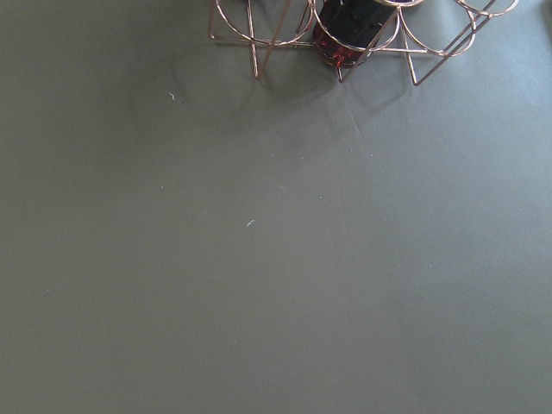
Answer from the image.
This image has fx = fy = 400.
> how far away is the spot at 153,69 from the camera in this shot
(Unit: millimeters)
372 mm
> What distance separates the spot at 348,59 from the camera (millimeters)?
410 mm
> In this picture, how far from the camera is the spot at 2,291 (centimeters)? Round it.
30 cm
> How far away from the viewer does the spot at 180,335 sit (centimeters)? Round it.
32 cm
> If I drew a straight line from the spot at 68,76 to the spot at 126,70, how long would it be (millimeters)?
49 mm
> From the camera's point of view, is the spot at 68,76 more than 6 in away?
yes
